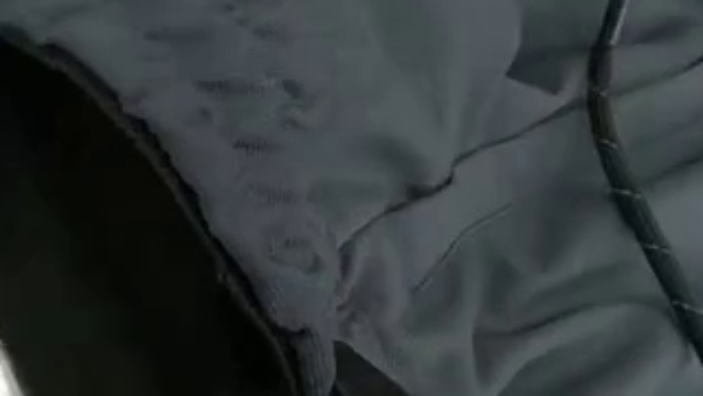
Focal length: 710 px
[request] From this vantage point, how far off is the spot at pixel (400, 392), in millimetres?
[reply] 86 mm
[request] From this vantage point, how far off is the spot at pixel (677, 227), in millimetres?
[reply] 242 mm
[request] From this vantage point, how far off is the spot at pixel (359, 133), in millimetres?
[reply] 169 mm
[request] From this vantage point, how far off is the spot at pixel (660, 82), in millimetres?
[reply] 256 mm
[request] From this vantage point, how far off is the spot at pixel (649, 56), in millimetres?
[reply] 254 mm
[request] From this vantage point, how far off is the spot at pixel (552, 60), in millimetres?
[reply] 238 mm
